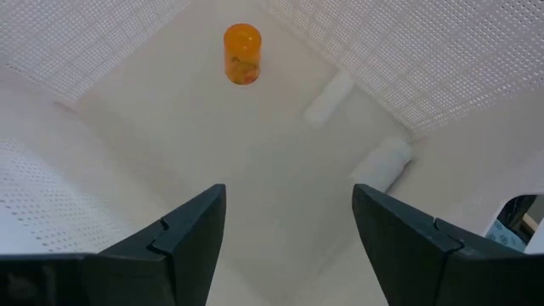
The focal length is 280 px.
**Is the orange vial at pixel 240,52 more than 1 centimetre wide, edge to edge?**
Yes.

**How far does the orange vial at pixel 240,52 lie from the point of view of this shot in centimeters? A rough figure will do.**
The orange vial at pixel 240,52 has a depth from the camera of 27 centimetres.

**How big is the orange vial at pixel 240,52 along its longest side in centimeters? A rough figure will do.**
The length of the orange vial at pixel 240,52 is about 7 centimetres.

